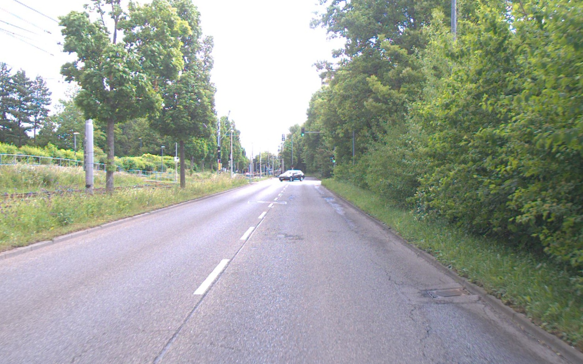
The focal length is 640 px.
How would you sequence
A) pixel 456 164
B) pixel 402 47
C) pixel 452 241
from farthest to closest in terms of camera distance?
pixel 402 47, pixel 456 164, pixel 452 241

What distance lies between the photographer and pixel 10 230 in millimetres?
11941

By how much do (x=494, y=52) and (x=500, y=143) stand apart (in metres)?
1.38

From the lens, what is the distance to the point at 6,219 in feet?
42.6

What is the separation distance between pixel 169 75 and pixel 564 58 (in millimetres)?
17275

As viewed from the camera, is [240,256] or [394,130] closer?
[240,256]

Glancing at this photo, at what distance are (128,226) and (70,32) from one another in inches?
281

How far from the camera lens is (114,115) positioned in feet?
69.0

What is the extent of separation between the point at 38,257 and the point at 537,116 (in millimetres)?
8516

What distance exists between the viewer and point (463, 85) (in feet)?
41.7

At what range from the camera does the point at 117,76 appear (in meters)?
19.8

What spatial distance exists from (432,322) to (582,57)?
2865mm

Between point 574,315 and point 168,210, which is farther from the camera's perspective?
point 168,210

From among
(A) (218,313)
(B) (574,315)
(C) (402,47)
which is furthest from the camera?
(C) (402,47)

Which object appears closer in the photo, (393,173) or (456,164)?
(456,164)

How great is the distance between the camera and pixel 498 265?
790 centimetres

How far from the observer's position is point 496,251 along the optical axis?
9.28 meters

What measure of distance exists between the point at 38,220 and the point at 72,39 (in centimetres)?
861

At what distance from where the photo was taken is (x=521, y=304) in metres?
6.63

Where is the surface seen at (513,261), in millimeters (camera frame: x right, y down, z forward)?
(2773, 947, 7867)

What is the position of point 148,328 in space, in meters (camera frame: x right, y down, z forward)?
(-1.37, 1.33, 6.15)

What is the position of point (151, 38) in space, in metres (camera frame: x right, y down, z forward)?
(-4.61, -4.51, 21.01)

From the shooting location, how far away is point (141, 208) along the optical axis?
21567 millimetres
